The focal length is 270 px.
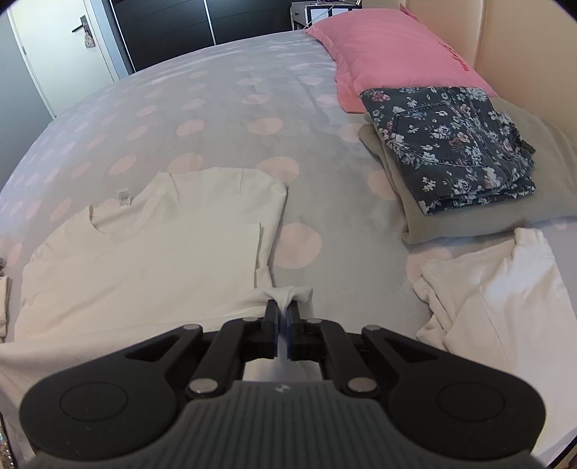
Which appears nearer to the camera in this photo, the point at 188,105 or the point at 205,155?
the point at 205,155

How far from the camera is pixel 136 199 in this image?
0.448 m

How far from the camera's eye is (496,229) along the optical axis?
0.300 metres

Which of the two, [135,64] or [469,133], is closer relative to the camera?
[469,133]

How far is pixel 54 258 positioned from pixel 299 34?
1.419 m

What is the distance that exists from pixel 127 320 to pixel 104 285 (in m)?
0.077

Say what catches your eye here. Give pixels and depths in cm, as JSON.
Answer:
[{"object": "pink pillow", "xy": [393, 58], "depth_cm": 53.0}, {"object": "folded grey-green garment", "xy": [505, 213], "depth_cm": 29.3}]

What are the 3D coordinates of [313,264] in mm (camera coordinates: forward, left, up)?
(331, -36, -27)

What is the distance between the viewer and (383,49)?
1.818ft

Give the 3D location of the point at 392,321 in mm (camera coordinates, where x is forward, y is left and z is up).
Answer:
(276, -121, -87)

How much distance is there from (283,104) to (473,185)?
1.541 feet

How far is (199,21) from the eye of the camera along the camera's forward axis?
162.2 centimetres

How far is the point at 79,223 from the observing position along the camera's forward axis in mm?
419

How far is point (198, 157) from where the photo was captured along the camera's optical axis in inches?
19.48

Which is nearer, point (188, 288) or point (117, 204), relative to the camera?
point (188, 288)

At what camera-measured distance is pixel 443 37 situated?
669mm

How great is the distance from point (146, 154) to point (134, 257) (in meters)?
0.296

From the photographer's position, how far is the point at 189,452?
3.5cm
